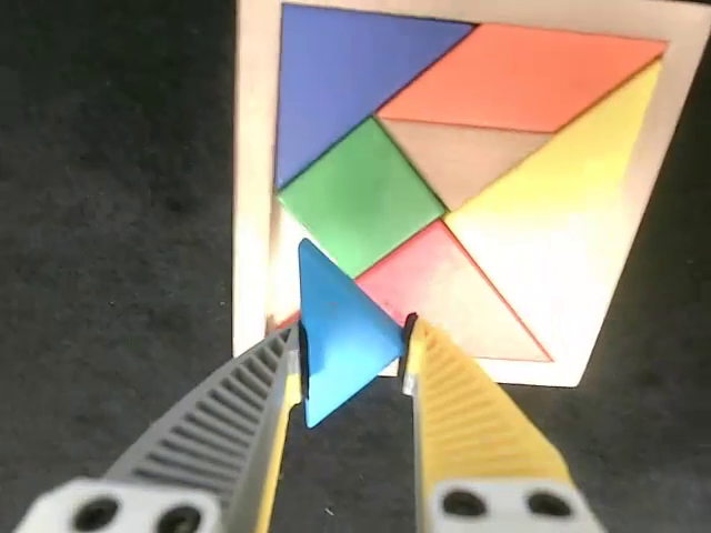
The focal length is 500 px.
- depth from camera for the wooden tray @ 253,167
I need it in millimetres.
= 145
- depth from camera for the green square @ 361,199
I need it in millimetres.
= 146
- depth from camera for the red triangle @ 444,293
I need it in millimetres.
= 160
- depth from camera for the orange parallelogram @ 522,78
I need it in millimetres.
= 134
